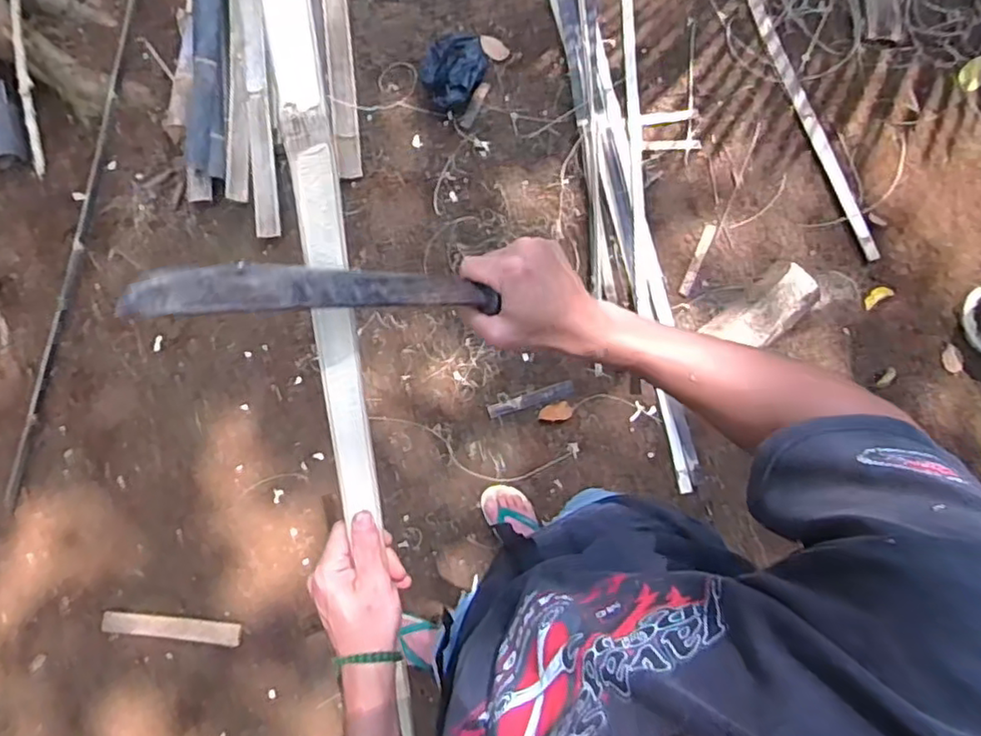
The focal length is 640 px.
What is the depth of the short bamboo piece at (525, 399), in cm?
157.2
